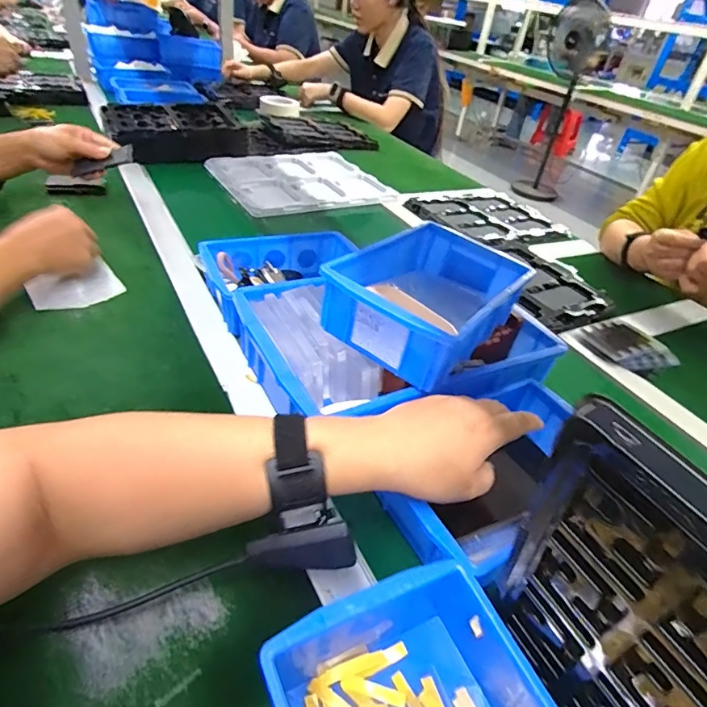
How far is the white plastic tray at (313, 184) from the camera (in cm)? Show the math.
Edges: (205, 163), (397, 195)
Real size ≈ 41.6 cm
Size in pixels = √((397 − 205)² + (195 − 163)²) = 195 px
Focal length ≈ 470 px
Depth = focal length × real size ÷ size in pixels = 470 × 41.6 ÷ 195 = 100.3 cm
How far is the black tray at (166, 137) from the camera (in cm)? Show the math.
Edges: (105, 133), (247, 132)
Real size ≈ 32.0 cm
Size in pixels = √((247 − 105)² + (133 − 132)²) = 142 px
Depth = focal length × real size ÷ size in pixels = 470 × 32.0 ÷ 142 = 105.9 cm
